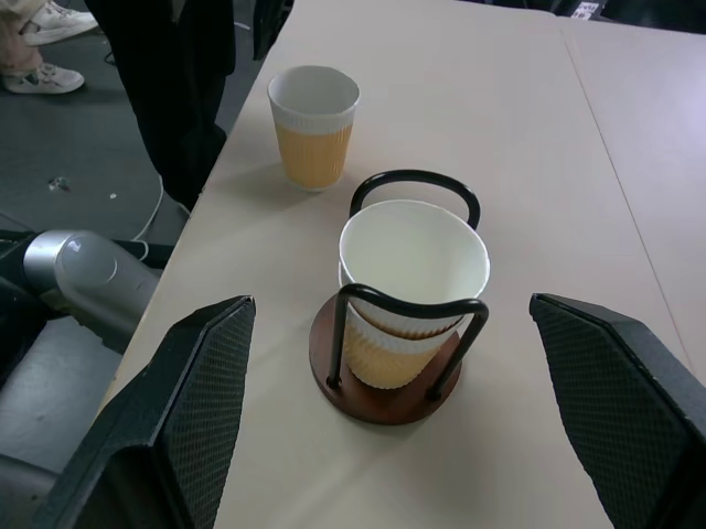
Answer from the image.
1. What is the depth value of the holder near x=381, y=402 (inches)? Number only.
10.7
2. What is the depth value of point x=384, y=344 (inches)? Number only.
8.5
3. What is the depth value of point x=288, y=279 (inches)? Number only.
13.2
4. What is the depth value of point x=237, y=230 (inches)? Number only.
14.2
